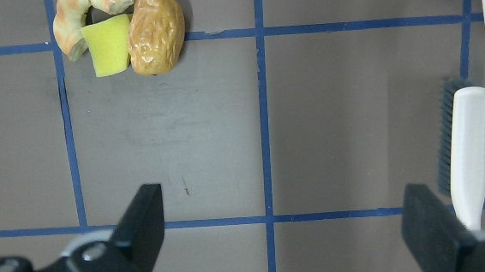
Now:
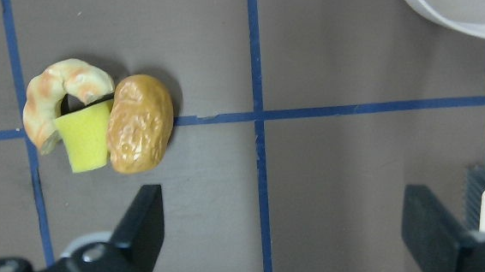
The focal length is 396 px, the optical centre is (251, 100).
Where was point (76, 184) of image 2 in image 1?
[98, 92]
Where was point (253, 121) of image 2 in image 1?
[254, 37]
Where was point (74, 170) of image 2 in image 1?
[97, 75]
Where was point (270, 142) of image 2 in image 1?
[269, 56]
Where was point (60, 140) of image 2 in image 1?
[85, 49]
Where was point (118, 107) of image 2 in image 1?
[138, 13]
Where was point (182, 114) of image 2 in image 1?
[192, 29]
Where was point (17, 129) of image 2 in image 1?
[46, 42]
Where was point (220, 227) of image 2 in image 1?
[225, 134]
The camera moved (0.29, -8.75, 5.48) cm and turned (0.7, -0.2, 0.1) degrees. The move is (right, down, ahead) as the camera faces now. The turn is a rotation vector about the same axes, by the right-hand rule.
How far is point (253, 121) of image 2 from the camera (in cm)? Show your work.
Same point in image 1: (254, 37)
Lens distortion: small
With the camera's turn undone = (254, 37) rotated by (-0.7, 0.2, -0.1) degrees = (255, 42)
Disparity in y = 42 − 121 = -79 px
Pixels from centre = 42 − 100 = -58 px
Depth = (focal length × move down − pixels from centre × move ahead) ÷ disparity = (396 × (-8.75) − (-58) × 5.48) ÷ (-79) = (-3465 − (-317.84)) ÷ (-79) = -3147.16 ÷ (-79) = 39.8 cm
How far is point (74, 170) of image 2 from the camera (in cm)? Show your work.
Same point in image 1: (97, 75)
Lens distortion: small
With the camera's turn undone = (97, 75) rotated by (-0.7, 0.2, -0.1) degrees = (99, 80)
Disparity in y = 80 − 170 = -90 px
Pixels from centre = 80 − 100 = -20 px
Depth = (focal length × move down − pixels from centre × move ahead) ÷ disparity = (396 × (-8.75) − (-20) × 5.48) ÷ (-90) = (-3465 − (-109.6)) ÷ (-90) = -3355.4 ÷ (-90) = 37.3 cm
